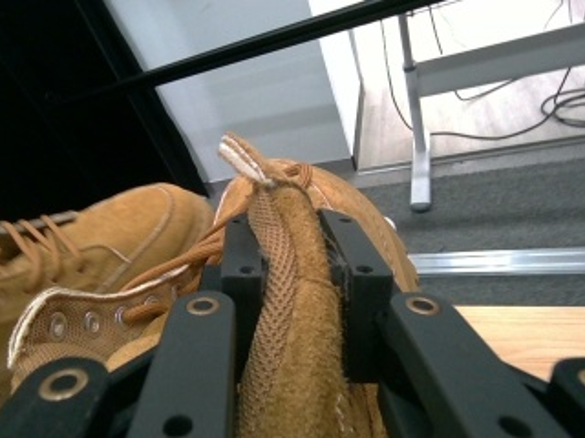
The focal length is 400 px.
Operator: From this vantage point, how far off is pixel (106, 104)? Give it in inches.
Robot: 48.4 inches from the camera.
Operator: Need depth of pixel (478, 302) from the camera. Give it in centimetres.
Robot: Close to 116.0 centimetres.
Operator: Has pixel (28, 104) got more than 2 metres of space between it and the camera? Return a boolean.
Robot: false
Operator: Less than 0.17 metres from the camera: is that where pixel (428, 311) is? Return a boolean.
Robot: true
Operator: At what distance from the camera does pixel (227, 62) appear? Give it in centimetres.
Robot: Looks like 96.6 centimetres.
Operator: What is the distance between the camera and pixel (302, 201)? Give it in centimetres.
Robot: The depth is 11.5 centimetres.
